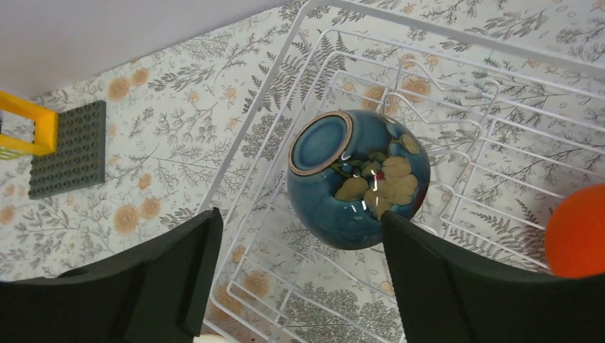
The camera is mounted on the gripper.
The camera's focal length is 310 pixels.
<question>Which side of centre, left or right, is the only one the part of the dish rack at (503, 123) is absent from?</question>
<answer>Left.</answer>
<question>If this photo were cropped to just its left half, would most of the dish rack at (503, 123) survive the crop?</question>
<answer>No.</answer>
